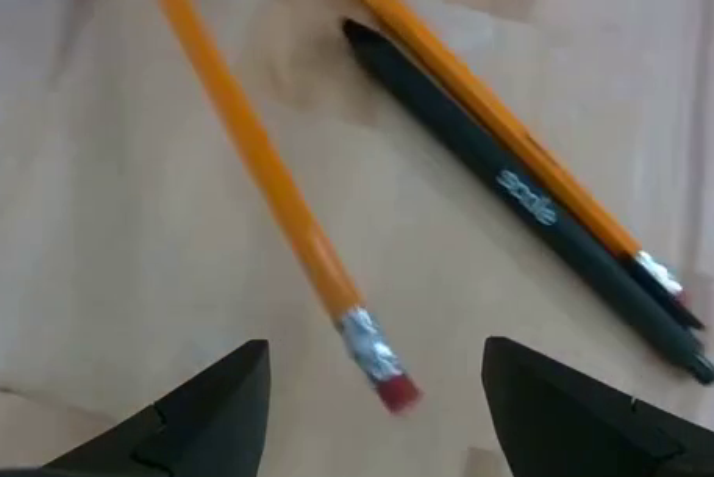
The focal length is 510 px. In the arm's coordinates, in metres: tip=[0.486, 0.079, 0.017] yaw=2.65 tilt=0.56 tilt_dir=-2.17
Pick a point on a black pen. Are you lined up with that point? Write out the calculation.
Black pen: pixel (528, 204)
Spot straight below the gripper: (372, 368)
Gap right in the picture ~ 0.043 m
Gap up in the picture ~ 0.046 m
Picture right, in the arm's axes = (cos(yaw), sin(yaw)) = (cos(2.65), sin(2.65)) = (-0.882, 0.472)
Picture up, in the arm's axes = (-sin(yaw), cos(yaw)) = (-0.472, -0.882)
Move = gap right * picture right + gap up * picture up = 0.043 * (-0.882, 0.472) + 0.046 * (-0.472, -0.882) = (-0.060, -0.020) m
Target = tip + move = (0.486, 0.079) + (-0.060, -0.020) = (0.426, 0.059) m
Length of the move = sqrt((-0.060)**2 + (-0.020)**2) = 0.063 m
Lined up (within 0.02 m)? 0.063 >= 0.02, so no
